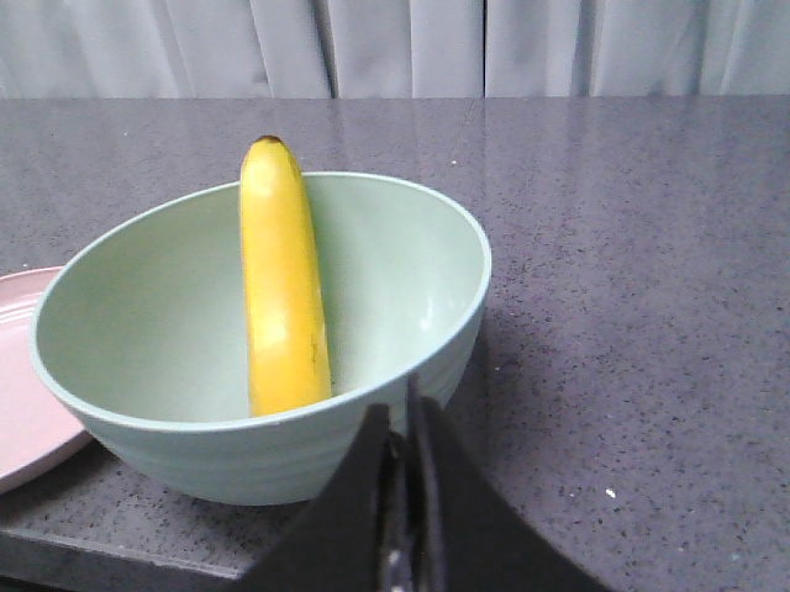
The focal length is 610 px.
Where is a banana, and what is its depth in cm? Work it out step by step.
Position in the image: (286, 329)
Edges: (244, 276), (318, 272)
Apparent span = √((318 − 244)² + (276 − 272)²) = 74 px
Real span ≈ 3.8 cm
Distance from the camera = focal length × real span / apparent span = 610 × 3.8 / 74 = 31.3 cm
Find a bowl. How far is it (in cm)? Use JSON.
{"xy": [138, 344], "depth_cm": 31.2}
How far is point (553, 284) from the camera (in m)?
0.411
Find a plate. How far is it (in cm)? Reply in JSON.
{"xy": [42, 434], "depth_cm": 32.4}
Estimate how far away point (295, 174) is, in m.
0.331
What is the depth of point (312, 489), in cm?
23.4
